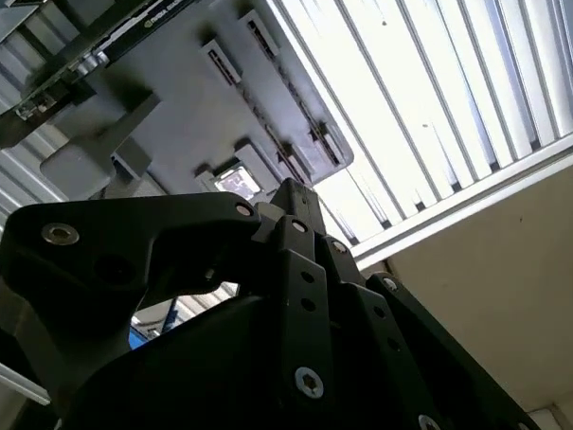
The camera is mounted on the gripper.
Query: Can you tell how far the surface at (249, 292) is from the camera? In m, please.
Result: About 0.11 metres.
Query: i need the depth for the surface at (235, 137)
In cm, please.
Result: About 34 centimetres.
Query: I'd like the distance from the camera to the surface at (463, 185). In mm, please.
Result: About 382 millimetres.
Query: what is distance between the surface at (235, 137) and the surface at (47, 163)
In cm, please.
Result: About 17 centimetres.
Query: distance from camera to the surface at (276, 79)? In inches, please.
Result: About 12 inches.
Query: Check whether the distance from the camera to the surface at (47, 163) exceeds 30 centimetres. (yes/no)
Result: No.
